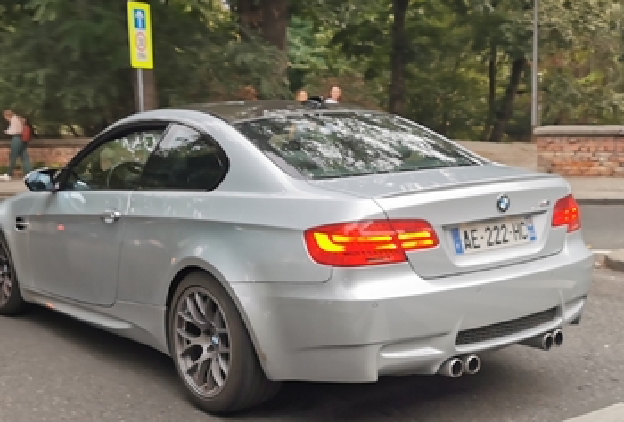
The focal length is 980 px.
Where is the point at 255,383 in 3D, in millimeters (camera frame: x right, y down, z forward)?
(-263, 808, 4572)

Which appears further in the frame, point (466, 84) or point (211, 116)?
point (466, 84)

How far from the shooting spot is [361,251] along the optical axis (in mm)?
4199

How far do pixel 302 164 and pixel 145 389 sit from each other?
1550 mm

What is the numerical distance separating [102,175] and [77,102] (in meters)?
14.5

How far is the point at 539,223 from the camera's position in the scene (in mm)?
4823

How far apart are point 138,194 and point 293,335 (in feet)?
4.93

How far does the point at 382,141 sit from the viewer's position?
17.3 ft

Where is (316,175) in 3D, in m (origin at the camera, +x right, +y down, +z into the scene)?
(0.02, -0.17, 4.68)

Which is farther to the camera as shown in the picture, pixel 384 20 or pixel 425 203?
pixel 384 20

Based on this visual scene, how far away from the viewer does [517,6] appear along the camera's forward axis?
29.2m

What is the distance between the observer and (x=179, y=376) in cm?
528

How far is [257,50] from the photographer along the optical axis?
20.5m

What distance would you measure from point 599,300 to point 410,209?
358cm

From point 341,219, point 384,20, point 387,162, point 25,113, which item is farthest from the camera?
point 384,20

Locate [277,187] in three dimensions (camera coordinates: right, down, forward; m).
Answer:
(-0.16, -0.11, 4.55)

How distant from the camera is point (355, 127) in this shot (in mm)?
5377

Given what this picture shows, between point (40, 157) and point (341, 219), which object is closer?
point (341, 219)

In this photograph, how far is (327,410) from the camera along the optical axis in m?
4.82

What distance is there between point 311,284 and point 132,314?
4.99 ft

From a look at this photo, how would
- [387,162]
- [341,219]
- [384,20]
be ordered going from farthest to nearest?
[384,20] → [387,162] → [341,219]

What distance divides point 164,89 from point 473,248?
1697 cm

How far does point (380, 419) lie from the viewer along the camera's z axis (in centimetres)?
466
